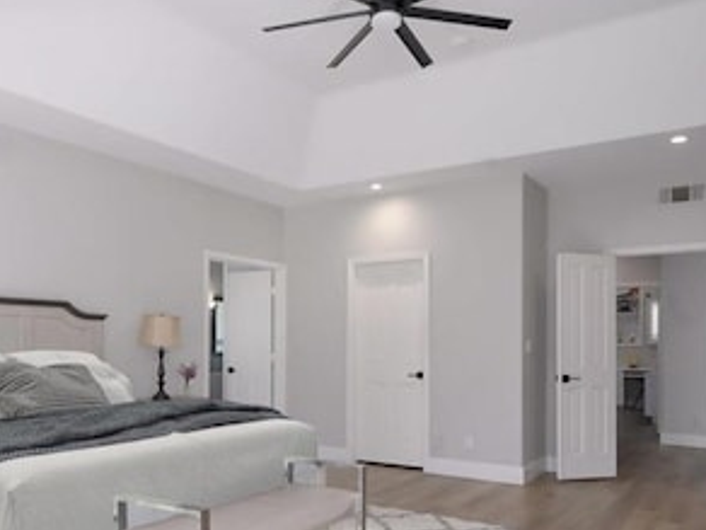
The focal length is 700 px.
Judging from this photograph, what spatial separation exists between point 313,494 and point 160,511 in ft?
2.49

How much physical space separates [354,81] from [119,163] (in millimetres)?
1979

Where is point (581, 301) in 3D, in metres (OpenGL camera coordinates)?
(1.98, -0.35, -6.43)

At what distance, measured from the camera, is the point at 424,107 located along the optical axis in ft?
18.9

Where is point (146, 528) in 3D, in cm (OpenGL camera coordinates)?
(-81, -103, -256)

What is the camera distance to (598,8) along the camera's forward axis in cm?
467

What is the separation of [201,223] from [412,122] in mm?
2033

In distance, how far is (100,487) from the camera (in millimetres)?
2531

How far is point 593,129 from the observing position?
208 inches

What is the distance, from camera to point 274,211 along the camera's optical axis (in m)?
7.27

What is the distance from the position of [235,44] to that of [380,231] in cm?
254

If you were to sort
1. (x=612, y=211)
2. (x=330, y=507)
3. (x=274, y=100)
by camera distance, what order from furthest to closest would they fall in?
(x=612, y=211), (x=274, y=100), (x=330, y=507)

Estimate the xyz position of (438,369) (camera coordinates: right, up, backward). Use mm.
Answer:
(756, -967, -6446)

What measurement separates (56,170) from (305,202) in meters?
2.73

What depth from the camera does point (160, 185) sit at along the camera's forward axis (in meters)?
5.87

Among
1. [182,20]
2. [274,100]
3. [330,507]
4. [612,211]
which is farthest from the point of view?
[612,211]

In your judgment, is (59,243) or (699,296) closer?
(59,243)

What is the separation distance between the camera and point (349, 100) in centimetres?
600

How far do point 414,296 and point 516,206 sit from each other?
1239 mm

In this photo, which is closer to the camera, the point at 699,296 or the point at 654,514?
the point at 654,514

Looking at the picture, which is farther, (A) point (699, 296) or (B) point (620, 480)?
(A) point (699, 296)

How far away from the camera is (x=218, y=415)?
3.69 m

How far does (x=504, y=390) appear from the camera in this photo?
6.10 meters
